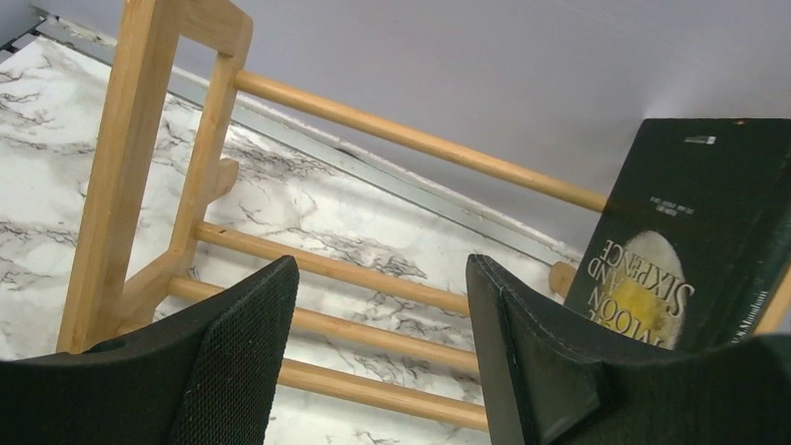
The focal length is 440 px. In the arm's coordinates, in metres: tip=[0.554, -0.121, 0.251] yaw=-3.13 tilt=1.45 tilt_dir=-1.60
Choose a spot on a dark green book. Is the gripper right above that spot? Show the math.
Dark green book: at (715, 196)
Going straight down, the gripper lands at: (316, 360)
Offset right in the picture ~ 0.197 m
Offset up in the picture ~ 0.071 m
Picture right, in the arm's axes = (cos(yaw), sin(yaw)) = (cos(-3.13), sin(-3.13)) = (-1.000, -0.012)
Picture up, in the arm's axes = (-sin(yaw), cos(yaw)) = (0.012, -1.000)
Move = offset right * picture right + offset up * picture up = 0.197 * (-1.000, -0.012) + 0.071 * (0.012, -1.000) = (-0.196, -0.073) m
Target = tip + move = (0.554, -0.121) + (-0.196, -0.073) = (0.358, -0.194) m
Distance to move = sqrt((-0.196)**2 + (-0.073)**2) = 0.209 m
Lined up (within 0.02 m)? 0.209 >= 0.02, so no
